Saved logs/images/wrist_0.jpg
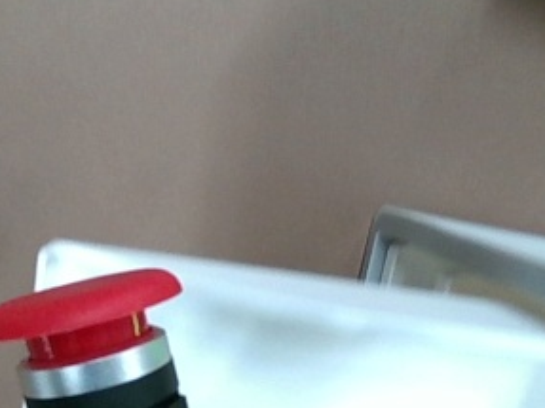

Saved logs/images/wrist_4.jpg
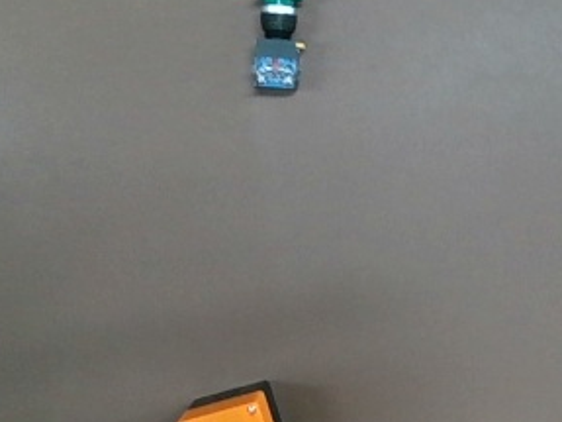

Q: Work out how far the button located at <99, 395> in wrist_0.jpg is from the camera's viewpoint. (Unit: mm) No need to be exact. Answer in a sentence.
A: It's 127 millimeters away.
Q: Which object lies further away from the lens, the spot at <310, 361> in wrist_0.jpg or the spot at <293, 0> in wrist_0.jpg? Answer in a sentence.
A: The spot at <293, 0> in wrist_0.jpg is farther.
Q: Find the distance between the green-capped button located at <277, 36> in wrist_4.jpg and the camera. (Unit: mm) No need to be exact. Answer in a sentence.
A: It's 624 millimeters away.
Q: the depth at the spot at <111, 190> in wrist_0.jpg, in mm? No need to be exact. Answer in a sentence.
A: I'd estimate 364 millimeters.
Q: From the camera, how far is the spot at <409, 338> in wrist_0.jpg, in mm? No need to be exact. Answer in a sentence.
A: I'd say 239 millimeters.
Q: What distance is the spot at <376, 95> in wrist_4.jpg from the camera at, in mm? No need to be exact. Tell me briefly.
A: 637 millimeters, roughly.
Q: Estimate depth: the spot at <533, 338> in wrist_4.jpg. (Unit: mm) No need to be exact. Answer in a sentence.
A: It's about 632 millimeters away.
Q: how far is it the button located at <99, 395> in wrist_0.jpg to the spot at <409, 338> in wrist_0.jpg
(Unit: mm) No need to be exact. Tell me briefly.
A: 135 millimeters or so.
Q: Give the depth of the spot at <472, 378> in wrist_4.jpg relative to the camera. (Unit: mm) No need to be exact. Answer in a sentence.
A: The depth is 642 millimeters.
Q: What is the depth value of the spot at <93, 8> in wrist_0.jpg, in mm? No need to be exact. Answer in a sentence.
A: It's 352 millimeters away.
